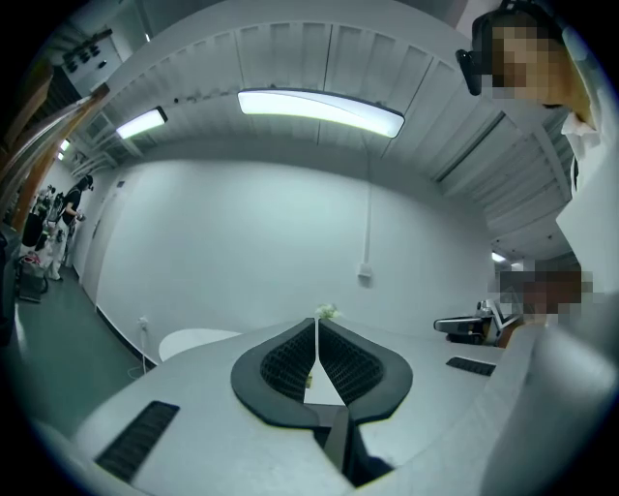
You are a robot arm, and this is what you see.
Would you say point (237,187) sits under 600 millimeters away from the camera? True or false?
false

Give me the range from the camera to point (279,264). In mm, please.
1022 millimeters

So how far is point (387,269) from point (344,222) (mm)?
501 millimeters

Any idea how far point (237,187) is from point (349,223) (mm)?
1033 millimeters

